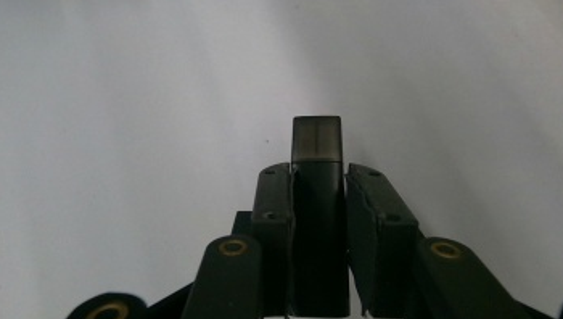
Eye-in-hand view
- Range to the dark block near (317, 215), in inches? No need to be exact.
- That's 3 inches.
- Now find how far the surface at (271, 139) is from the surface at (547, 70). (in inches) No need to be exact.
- ~5 inches
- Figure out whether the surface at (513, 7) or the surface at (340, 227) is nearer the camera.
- The surface at (340, 227).
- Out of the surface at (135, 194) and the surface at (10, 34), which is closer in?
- The closer one is the surface at (135, 194).
